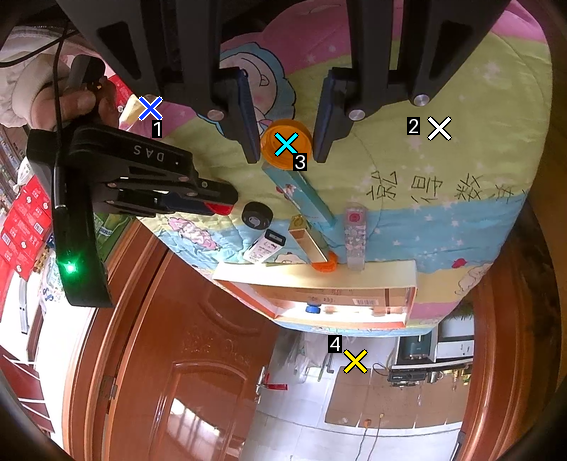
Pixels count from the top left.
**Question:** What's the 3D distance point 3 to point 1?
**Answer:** My estimate is 0.130 m.

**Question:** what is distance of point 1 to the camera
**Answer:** Point 1 sits about 0.145 m away.

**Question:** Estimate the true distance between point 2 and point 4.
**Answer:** Best guess: 2.256 m.

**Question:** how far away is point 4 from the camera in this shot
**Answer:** I'd say 1.683 m.

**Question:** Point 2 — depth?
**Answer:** Depth: 0.102 m.

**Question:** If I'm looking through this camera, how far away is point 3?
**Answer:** Somewhere near 0.117 m.

